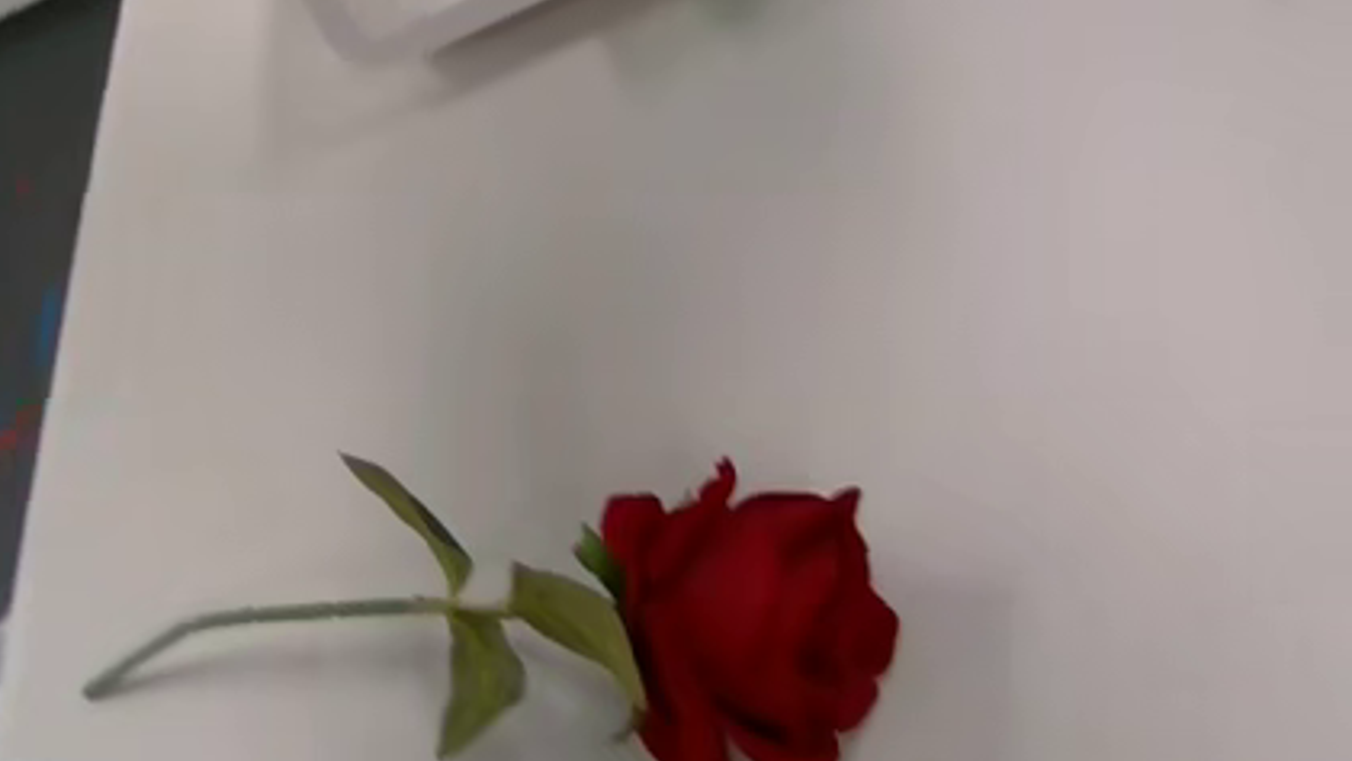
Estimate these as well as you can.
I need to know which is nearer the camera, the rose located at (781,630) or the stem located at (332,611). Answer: rose
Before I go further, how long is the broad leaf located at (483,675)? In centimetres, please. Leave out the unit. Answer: 4
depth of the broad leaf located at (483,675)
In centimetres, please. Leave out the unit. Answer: 37
